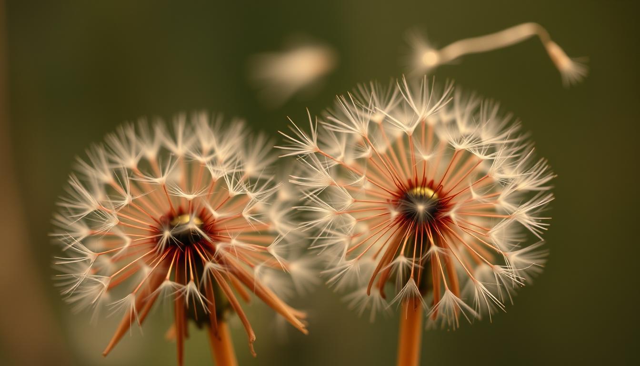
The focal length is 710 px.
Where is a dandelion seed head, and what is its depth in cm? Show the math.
Location: (422, 200)
Opposite edges: (295, 129), (541, 268)
Apparent size = √((541 − 295)² + (268 − 129)²) = 283 px
Actual size ≈ 4.0 cm
Depth = focal length × actual size / apparent size = 710 × 4.0 / 283 = 10.0 cm
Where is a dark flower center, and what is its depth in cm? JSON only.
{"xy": [419, 204], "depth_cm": 9.4}
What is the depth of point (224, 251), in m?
0.10
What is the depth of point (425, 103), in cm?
10.1
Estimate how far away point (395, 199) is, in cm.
9.8
